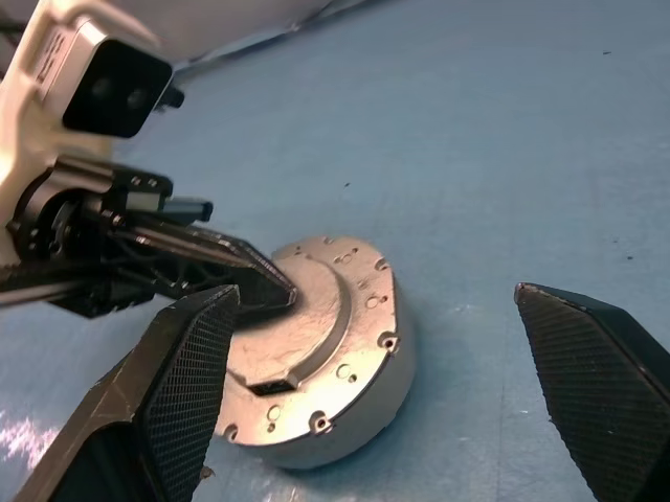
Q: Is it the spot at [508, 211] or the motor housing at [351, 424] that's farther from the camera?
[1] the motor housing at [351, 424]
[2] the spot at [508, 211]
A: 2
Q: Please tell me whether the lid at [361, 274] or the spot at [312, 429] is farther from the camera.
[1] the spot at [312, 429]
[2] the lid at [361, 274]
A: 2
Q: Less than 29 centimetres between the lens and the spot at [64, 21]?
[1] No
[2] Yes
A: 2
Q: depth of the spot at [266, 404] relative to the spot at [98, 391], how much more
[1] 3.8 centimetres
[2] 7.7 centimetres
A: 2
Q: What distance is the spot at [588, 394] from the camera at?
[1] 11.8 centimetres
[2] 30.5 centimetres
[3] 7.4 centimetres
[4] 19.0 centimetres
A: 3
